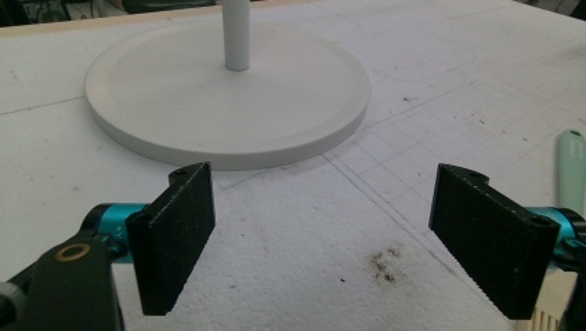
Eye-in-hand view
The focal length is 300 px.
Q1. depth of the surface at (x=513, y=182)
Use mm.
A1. 182 mm

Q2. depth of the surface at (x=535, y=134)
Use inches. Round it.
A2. 9 in

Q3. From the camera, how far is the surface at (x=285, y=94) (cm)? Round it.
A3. 21 cm

